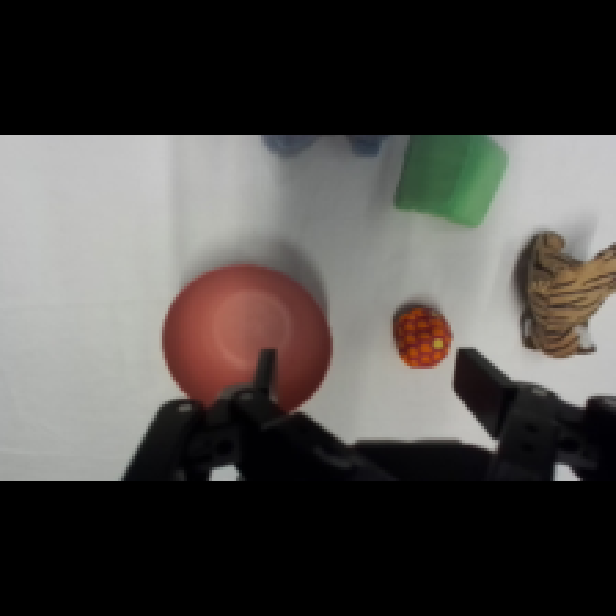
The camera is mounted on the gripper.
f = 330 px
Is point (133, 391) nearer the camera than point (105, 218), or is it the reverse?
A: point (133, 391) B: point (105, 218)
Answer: B
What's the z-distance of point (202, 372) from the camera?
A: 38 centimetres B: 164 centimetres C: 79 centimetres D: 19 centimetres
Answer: A
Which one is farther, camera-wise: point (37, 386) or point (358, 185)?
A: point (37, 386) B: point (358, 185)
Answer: A
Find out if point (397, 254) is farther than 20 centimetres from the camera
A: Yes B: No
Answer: A
